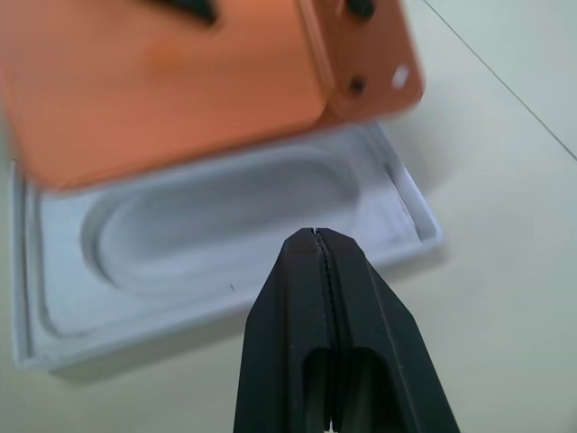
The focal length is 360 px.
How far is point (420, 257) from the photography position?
183mm

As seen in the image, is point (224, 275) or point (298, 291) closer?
point (298, 291)

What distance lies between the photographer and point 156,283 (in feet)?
0.53

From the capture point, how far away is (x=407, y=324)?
6.5cm

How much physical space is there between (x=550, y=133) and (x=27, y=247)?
1.074ft

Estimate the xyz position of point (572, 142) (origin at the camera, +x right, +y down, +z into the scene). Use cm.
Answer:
(20.2, -5.2, 24.6)

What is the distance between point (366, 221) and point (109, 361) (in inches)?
5.39

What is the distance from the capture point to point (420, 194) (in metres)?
0.20

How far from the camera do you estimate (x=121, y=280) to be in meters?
0.16

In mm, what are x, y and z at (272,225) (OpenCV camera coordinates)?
(-6, 5, 181)

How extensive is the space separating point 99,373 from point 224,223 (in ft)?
0.27

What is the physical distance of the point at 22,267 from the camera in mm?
159

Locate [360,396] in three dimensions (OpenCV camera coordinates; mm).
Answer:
(13, 31, 60)

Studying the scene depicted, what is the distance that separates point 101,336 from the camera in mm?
148

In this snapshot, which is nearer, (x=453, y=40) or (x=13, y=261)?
(x=13, y=261)

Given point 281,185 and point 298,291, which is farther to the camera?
point 281,185

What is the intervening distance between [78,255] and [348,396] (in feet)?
0.49

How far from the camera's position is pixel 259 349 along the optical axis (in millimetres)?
61

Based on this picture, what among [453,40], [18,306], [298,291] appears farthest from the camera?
[453,40]

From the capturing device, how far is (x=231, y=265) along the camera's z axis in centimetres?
16.9

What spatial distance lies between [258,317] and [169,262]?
0.11 m

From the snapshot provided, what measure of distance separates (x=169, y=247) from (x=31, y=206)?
73 millimetres

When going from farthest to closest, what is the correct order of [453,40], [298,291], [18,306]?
[453,40] → [18,306] → [298,291]
